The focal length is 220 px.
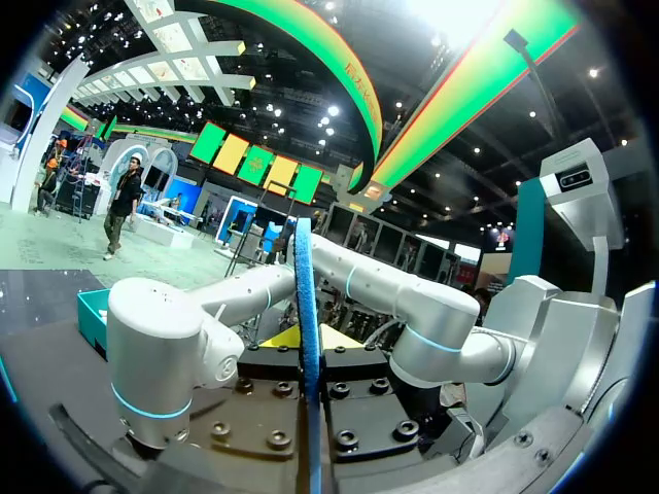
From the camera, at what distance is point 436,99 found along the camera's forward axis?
303.7 centimetres

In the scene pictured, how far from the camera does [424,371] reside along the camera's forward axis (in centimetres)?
29.0

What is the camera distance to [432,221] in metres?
6.978

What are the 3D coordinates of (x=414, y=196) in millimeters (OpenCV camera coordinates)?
(3228, -1753, 7007)

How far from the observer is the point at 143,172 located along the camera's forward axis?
13.731ft

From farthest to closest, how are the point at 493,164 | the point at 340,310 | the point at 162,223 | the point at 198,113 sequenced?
the point at 198,113, the point at 162,223, the point at 493,164, the point at 340,310

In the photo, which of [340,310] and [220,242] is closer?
[340,310]

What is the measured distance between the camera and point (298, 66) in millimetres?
3712

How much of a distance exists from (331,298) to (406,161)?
4.563 m

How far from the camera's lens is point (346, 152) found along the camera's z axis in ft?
21.243

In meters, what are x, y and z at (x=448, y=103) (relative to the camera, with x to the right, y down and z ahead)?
(2.408, -2.721, 2.964)

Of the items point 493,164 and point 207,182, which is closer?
point 493,164

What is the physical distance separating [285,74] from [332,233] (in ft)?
14.810

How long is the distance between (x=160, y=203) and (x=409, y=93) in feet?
22.611

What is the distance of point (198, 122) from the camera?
20.681ft

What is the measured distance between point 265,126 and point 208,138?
79.65 inches

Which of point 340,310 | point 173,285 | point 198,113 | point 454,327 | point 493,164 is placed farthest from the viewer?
point 198,113

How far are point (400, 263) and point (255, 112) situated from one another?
635.0 centimetres

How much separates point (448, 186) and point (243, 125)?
7121 millimetres

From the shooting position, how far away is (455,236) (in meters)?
6.631

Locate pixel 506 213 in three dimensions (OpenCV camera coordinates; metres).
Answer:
(6.272, -1.114, 5.396)

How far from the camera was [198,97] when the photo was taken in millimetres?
4804

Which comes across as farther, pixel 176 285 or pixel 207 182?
pixel 207 182
